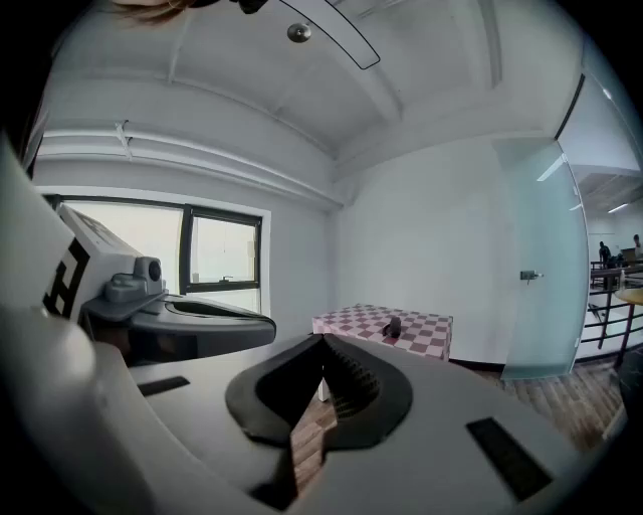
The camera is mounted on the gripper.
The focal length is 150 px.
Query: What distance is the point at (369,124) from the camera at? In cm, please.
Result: 194.1 centimetres.
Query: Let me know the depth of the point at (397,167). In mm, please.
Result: 1677 millimetres.
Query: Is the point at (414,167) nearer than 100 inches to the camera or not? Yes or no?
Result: Yes.
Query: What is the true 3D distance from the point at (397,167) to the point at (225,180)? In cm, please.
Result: 205.2 centimetres.
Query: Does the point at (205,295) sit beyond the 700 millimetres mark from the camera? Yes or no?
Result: Yes.
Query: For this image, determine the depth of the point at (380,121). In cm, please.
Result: 184.5 centimetres.
